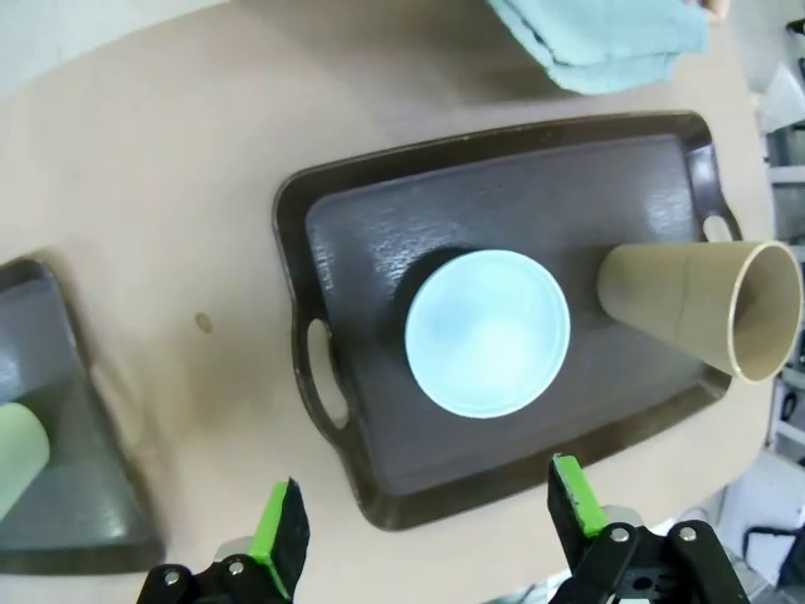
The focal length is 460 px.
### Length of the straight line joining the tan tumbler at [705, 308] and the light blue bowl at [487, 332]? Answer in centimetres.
15.1 cm

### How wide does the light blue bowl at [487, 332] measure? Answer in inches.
5.3 in

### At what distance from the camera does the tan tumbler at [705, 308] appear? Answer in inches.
9.1 in

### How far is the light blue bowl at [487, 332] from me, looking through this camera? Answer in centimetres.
32.0 cm

